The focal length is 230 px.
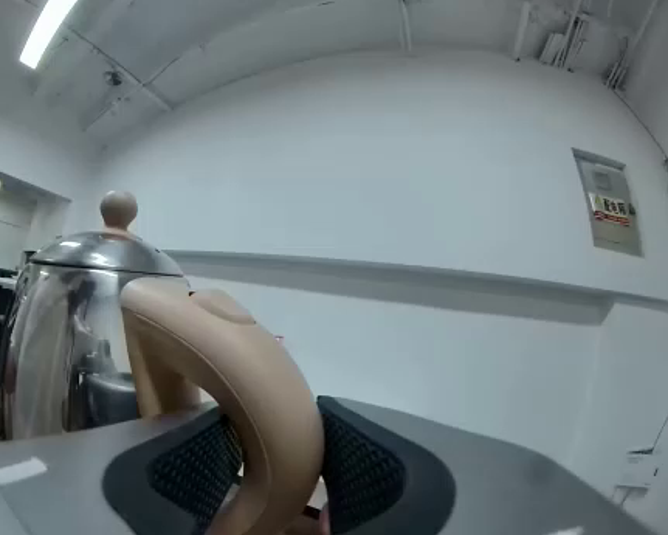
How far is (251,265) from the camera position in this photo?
137.4 centimetres

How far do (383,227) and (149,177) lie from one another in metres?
2.04

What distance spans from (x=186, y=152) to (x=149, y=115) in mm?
1172

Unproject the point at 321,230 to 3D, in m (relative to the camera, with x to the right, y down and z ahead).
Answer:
(-0.059, -0.185, 1.163)

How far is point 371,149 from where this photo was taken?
121.9cm

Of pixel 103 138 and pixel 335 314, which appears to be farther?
pixel 103 138

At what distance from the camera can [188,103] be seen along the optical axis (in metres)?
1.80

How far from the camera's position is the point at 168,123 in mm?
1802

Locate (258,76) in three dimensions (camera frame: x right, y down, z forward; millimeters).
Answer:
(-558, -1622, 1616)

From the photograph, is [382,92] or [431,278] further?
[382,92]

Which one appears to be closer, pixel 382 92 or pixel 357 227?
pixel 357 227

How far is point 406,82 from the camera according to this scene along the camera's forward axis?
1.29 meters

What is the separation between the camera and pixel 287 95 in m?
1.47

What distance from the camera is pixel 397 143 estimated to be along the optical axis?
119.6cm

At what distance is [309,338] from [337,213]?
26.24 inches

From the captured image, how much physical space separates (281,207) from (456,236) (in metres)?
0.88

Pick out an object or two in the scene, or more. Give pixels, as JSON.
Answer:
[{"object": "tan handle", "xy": [242, 411]}]

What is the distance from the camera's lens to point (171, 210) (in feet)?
4.78
